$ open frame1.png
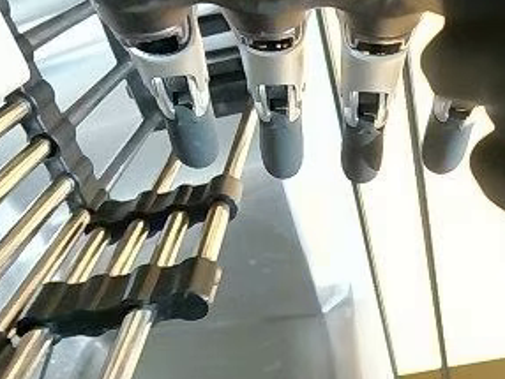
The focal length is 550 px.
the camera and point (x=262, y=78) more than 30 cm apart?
nope
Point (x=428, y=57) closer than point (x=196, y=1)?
yep
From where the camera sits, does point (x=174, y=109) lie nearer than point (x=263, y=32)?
nope
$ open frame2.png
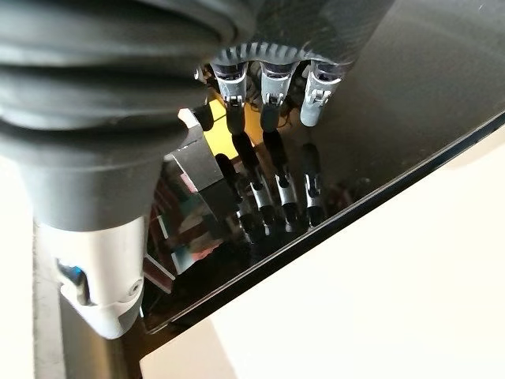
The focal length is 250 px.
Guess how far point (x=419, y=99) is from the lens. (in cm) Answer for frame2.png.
approximately 12.4 cm
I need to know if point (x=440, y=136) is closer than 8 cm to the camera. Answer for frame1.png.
nope
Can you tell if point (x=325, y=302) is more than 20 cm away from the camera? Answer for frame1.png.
yep
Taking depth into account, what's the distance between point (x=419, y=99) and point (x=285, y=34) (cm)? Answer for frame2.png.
approximately 10.0 cm
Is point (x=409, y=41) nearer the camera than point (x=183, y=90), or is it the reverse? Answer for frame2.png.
point (x=183, y=90)
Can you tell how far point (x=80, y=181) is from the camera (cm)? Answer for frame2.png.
approximately 4.6 cm
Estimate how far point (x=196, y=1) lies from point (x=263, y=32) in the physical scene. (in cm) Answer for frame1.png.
approximately 4.5 cm
